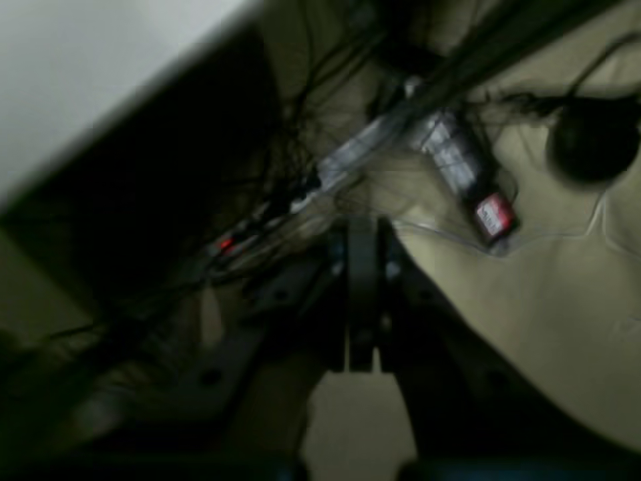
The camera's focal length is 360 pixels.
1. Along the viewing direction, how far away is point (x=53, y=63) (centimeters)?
approx. 15.5 cm
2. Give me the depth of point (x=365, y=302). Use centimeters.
approx. 8.9 cm
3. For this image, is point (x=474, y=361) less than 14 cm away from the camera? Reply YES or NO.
YES
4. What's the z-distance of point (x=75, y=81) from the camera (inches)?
approx. 6.1 in
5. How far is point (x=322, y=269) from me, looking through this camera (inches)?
approx. 3.6 in
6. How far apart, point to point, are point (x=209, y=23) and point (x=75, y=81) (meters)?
approx. 0.060 m
